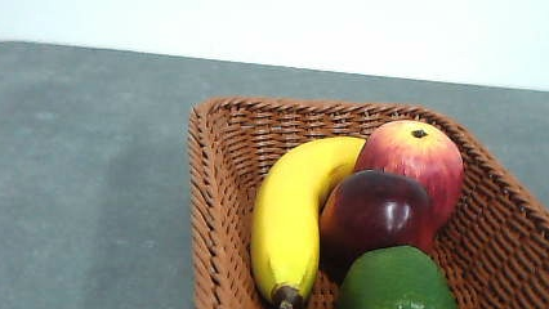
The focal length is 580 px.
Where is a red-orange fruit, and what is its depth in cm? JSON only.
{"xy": [413, 160], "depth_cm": 35.3}
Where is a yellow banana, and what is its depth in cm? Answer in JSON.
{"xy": [291, 218], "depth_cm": 32.4}
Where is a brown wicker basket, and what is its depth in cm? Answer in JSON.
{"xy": [535, 301], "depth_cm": 31.2}
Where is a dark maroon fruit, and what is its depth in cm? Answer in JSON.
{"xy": [376, 213], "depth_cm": 31.4}
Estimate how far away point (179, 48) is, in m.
0.711
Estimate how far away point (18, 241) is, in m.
0.360
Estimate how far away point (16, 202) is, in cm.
39.6
